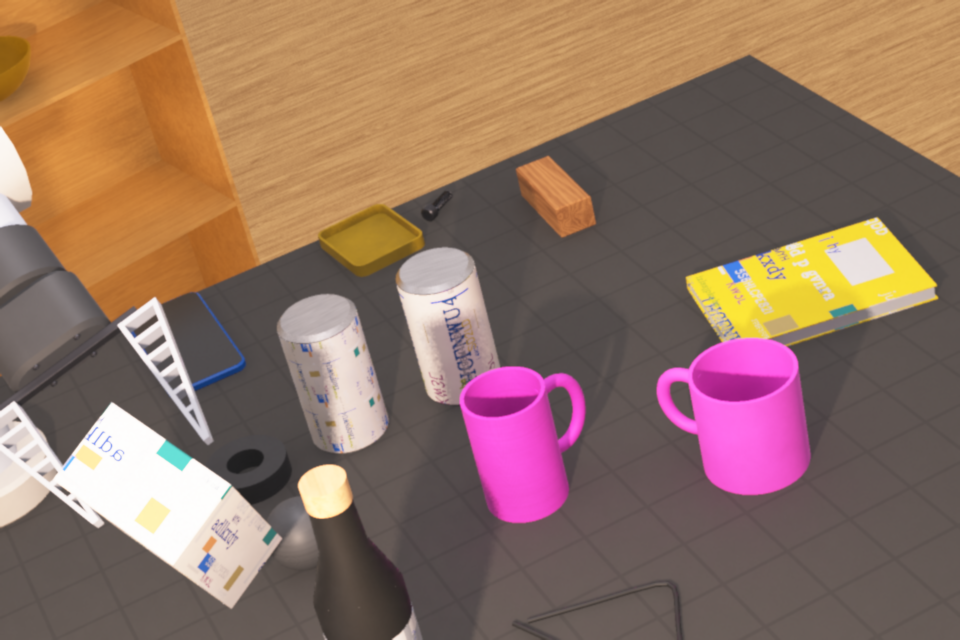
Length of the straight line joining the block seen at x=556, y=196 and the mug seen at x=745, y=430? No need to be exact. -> 0.5 m
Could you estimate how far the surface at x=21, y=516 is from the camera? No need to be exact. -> 1.6 m
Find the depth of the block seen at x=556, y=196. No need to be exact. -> 1.8 m
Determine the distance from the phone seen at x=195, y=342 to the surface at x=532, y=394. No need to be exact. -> 0.4 m
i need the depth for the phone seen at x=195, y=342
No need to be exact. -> 1.7 m
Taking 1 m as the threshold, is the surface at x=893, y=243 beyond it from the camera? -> Yes
